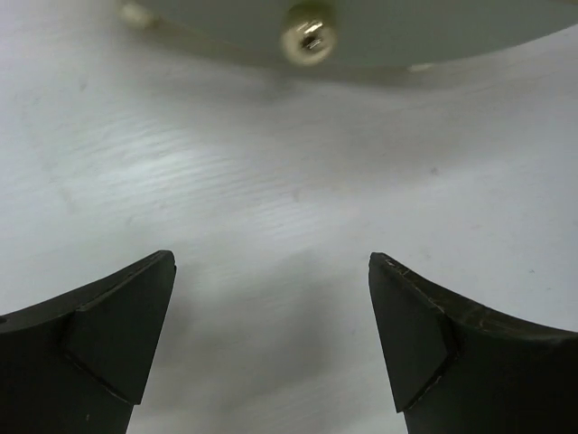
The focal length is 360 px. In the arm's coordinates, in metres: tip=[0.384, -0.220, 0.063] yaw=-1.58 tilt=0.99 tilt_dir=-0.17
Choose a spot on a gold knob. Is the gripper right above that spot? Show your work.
Gold knob: at (310, 35)
Spot straight below the gripper: (253, 258)
Offset right in the picture ≈ 0.011 m
Offset up in the picture ≈ 0.085 m
Picture right, in the arm's axes = (cos(yaw), sin(yaw)) = (cos(-1.58), sin(-1.58)) = (-0.009, -1.000)
Picture up, in the arm's axes = (-sin(yaw), cos(yaw)) = (1.000, -0.009)
Move = offset right · picture right + offset up · picture up = 0.011 · (-0.009, -1.000) + 0.085 · (1.000, -0.009) = (0.085, -0.012) m
Goal = tip + move = (0.384, -0.220) + (0.085, -0.012) = (0.469, -0.232) m
Distance to move = √(0.085² + (-0.012)²) = 0.086 m
Lined up (within 0.02 m)? 0.086 ≥ 0.02, so no
